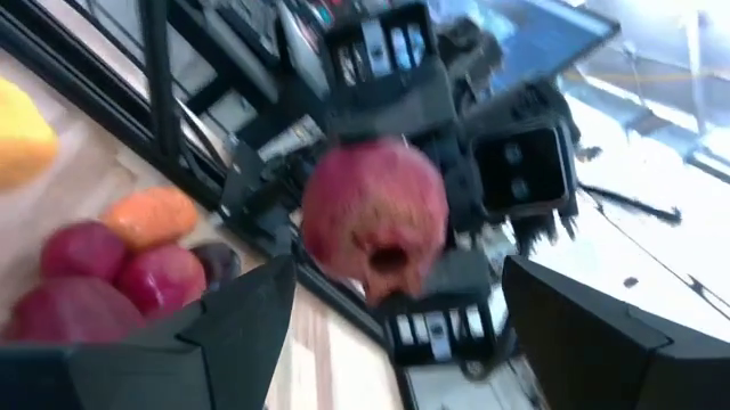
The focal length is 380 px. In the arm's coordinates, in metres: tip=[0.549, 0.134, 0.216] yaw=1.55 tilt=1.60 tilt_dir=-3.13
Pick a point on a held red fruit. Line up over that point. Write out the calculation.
Held red fruit: at (373, 222)
Where the gripper would land: below the picture
Error right in the picture ≈ -0.020 m
Error up in the picture ≈ -0.008 m (measured in the arm's xy plane; from this camera angle, the point appears above the landing spot)
Picture right, in the arm's axes = (cos(yaw), sin(yaw)) = (cos(1.55), sin(1.55)) = (0.021, 1.000)
Picture up, in the arm's axes = (-sin(yaw), cos(yaw)) = (-1.000, 0.021)
Move = error right × picture right + error up × picture up = -0.020 × (0.021, 1.000) + (-0.008) × (-1.000, 0.021) = (0.008, -0.020) m
Target = tip + move = (0.549, 0.134) + (0.008, -0.020) = (0.557, 0.114) m
Length of the move = √(0.008² + (-0.020)²) = 0.022 m
Lined up before moving (within 0.02 m)? 0.022 ≥ 0.02, so no
